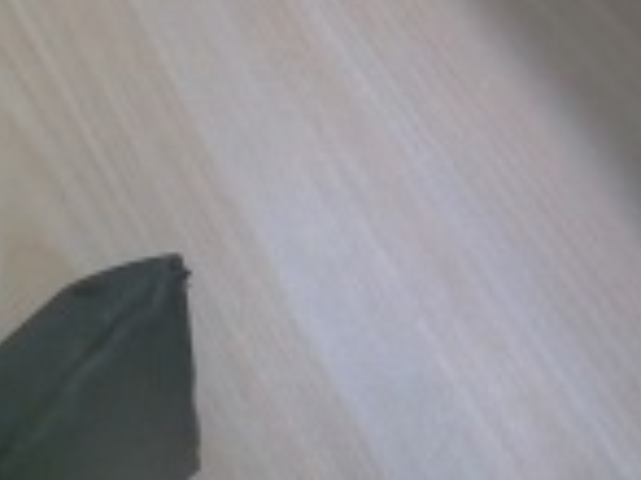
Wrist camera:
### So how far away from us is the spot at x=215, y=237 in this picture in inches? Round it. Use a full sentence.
By my estimate, the spot at x=215, y=237 is 7 inches from the camera.

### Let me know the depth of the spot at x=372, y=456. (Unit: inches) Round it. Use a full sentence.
Relative to the camera, the spot at x=372, y=456 sits at a depth of 6 inches.

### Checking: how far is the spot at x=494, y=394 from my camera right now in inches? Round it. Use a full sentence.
The camera sees the spot at x=494, y=394 at a depth of 6 inches.

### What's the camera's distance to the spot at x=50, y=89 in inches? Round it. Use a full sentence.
In camera coordinates, the spot at x=50, y=89 has a depth of 8 inches.

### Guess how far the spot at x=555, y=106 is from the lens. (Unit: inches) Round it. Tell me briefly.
The spot at x=555, y=106 is at a depth of 7 inches.

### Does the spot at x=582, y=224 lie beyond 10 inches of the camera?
No.

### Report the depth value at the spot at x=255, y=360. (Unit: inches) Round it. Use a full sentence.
Along the camera's viewing axis, the spot at x=255, y=360 is 6 inches out.

